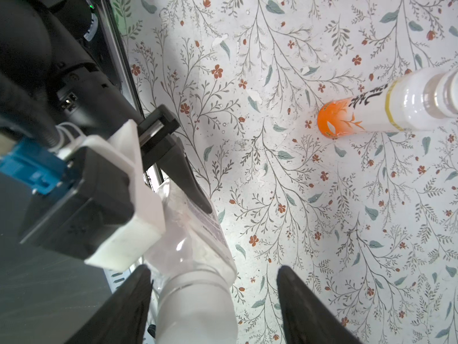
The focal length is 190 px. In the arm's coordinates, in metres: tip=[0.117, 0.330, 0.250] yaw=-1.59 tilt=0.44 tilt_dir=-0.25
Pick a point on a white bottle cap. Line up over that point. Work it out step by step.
White bottle cap: at (197, 312)
Spot straight below the gripper: (215, 278)
Error right in the image ≈ -0.009 m
Error up in the image ≈ -0.008 m
Image right, in the arm's axes = (cos(yaw), sin(yaw)) = (cos(-1.59), sin(-1.59)) = (-0.019, -1.000)
Image up, in the arm's axes = (-sin(yaw), cos(yaw)) = (1.000, -0.019)
Move = error right · image right + error up · image up = -0.009 · (-0.019, -1.000) + (-0.008) · (1.000, -0.019) = (-0.008, 0.009) m
New position = tip + move = (0.117, 0.330) + (-0.008, 0.009) = (0.109, 0.339) m
Length of the move = √((-0.008)² + 0.009²) = 0.012 m
Lined up to begin with (within 0.02 m)? 0.012 < 0.02, so yes
